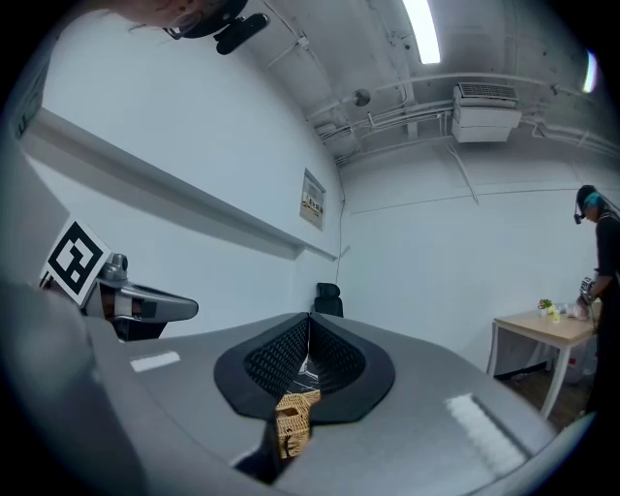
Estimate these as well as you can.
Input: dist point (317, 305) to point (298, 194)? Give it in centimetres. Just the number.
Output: 97.8
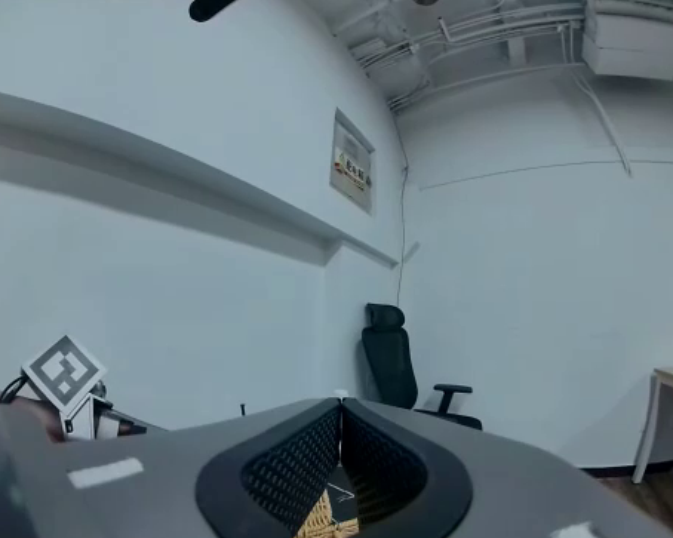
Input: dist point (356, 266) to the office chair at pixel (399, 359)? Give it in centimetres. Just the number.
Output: 60.7
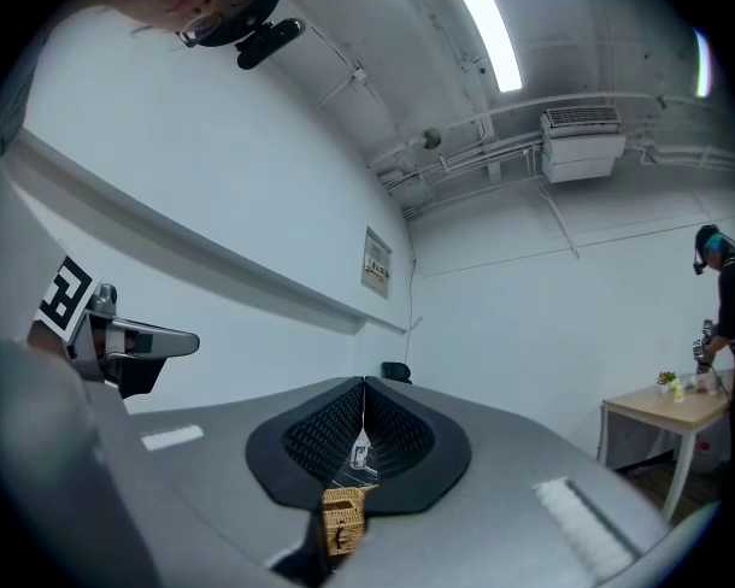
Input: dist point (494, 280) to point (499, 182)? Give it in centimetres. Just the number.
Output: 125.0
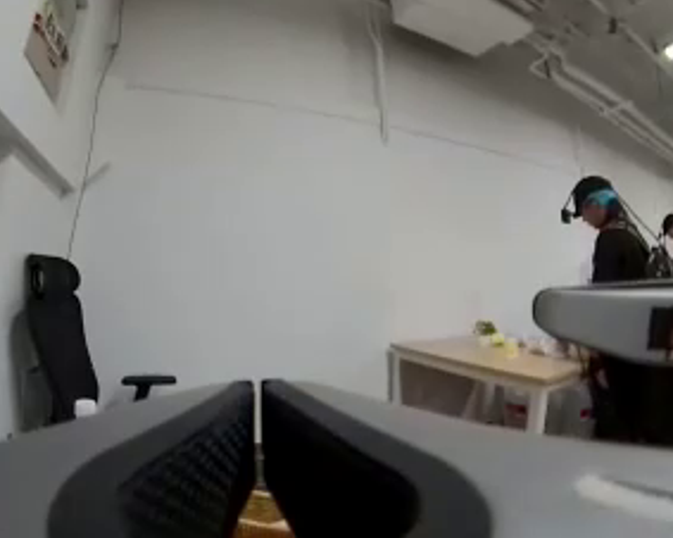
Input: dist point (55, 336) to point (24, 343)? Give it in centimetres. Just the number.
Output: 16.7
